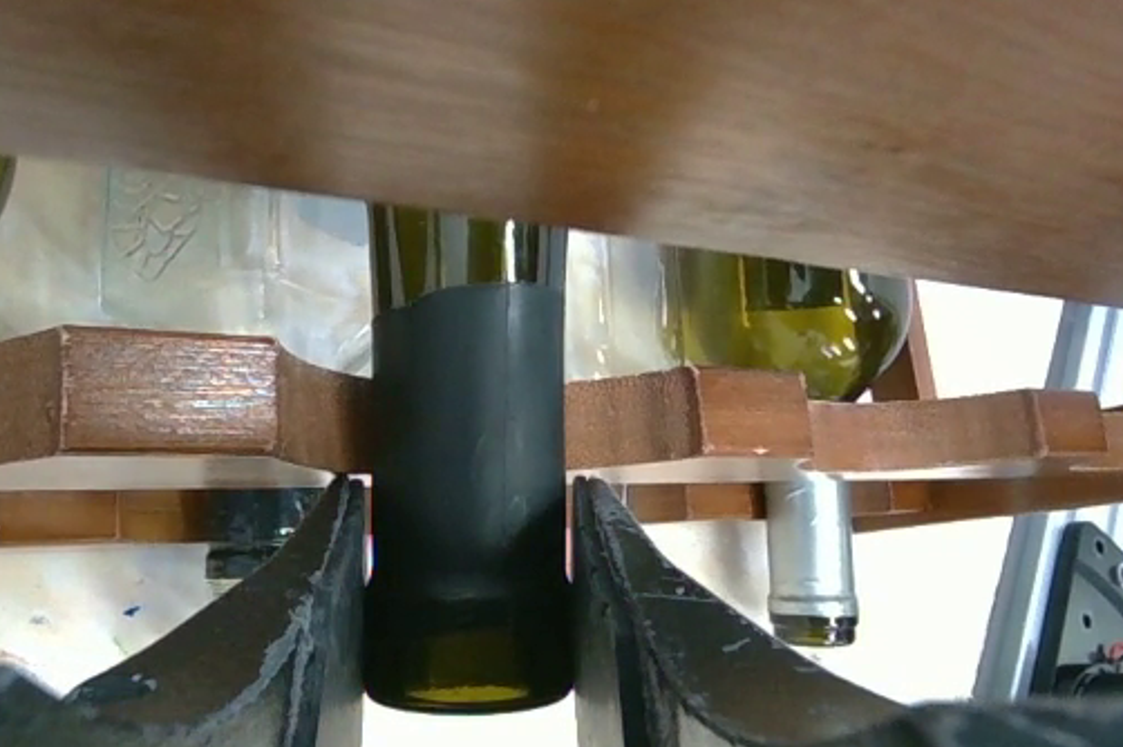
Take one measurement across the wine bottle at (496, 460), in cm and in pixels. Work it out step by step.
Actual size ≈ 2.6 cm
Endpoints: (375, 459), (563, 461)
Apparent size = sqrt((563 - 375)^2 + (461 - 459)^2) = 188 px
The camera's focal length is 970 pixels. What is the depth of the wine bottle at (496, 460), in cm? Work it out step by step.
Distance from the camera = focal length * actual size / apparent size = 970 * 2.6 / 188 = 13.4 cm
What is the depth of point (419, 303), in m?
0.13
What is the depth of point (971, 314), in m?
0.46
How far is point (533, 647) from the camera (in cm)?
12.7
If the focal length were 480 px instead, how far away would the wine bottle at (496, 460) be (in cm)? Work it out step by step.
Distance from the camera = focal length * actual size / apparent size = 480 * 2.6 / 188 = 6.6 cm
